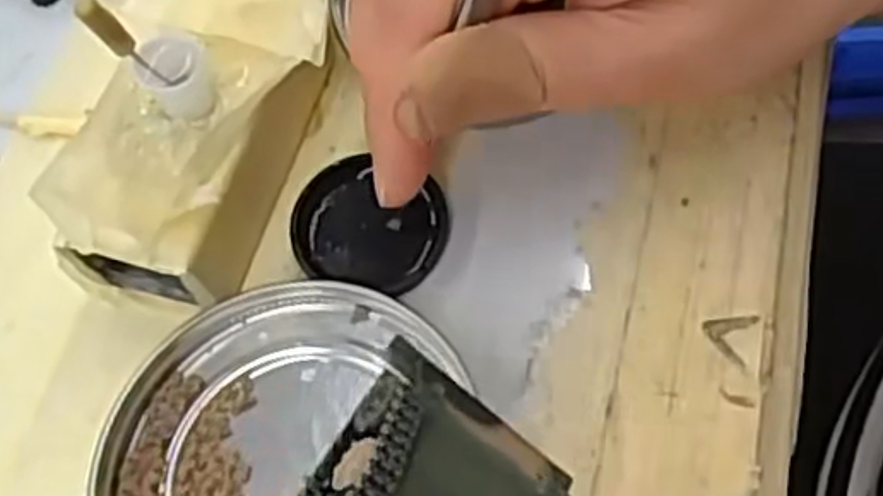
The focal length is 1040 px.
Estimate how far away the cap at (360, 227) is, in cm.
24.9
